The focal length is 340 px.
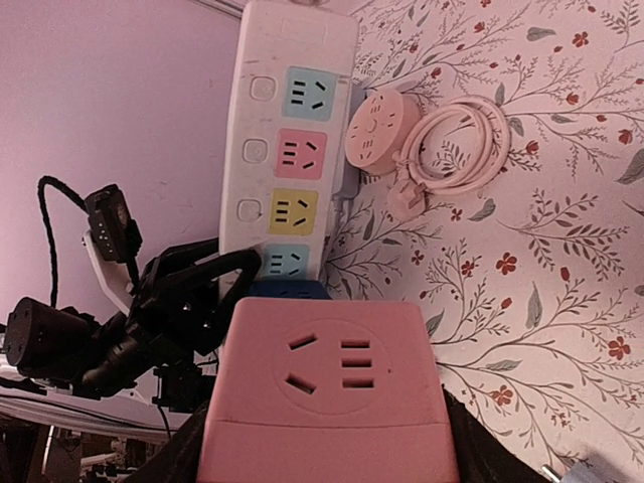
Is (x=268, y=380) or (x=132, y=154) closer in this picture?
(x=268, y=380)

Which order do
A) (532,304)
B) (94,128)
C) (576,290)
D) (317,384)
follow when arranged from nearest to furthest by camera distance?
1. (317,384)
2. (576,290)
3. (532,304)
4. (94,128)

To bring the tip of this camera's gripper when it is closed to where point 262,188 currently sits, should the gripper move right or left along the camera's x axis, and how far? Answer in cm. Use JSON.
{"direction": "left", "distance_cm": 4.3}

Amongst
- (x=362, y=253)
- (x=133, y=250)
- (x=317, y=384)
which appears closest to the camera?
(x=317, y=384)

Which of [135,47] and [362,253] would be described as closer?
[362,253]

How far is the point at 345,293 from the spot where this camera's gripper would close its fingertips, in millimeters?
293

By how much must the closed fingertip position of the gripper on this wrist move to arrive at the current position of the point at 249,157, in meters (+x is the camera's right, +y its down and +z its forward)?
(-0.050, -0.106, 0.124)

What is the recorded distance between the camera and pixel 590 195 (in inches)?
7.13

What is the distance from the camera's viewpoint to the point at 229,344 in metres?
0.087

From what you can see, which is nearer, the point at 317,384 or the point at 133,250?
the point at 317,384

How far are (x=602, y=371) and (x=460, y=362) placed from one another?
112mm

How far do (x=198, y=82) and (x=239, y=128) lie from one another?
584 mm

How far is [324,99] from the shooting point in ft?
0.707

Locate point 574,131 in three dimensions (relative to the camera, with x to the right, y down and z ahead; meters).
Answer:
(0.184, -0.080, 0.197)

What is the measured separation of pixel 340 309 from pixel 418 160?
0.265m

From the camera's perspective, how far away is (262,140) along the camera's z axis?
216 millimetres

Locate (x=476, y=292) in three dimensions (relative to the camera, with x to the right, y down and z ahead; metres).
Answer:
(0.118, 0.041, 0.246)

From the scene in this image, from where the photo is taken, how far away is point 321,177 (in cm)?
23.8

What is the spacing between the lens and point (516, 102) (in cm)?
24.6

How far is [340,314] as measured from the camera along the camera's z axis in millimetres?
97

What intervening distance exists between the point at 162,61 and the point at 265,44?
1.951 ft

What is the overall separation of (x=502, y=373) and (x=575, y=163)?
0.158 m

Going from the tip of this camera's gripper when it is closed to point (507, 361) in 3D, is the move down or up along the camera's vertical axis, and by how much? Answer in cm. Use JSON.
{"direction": "down", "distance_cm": 3.3}

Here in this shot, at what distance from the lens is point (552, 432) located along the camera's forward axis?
0.161 meters

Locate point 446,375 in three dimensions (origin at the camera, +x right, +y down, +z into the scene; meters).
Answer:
(0.098, 0.108, 0.247)

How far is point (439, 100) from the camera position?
0.329m
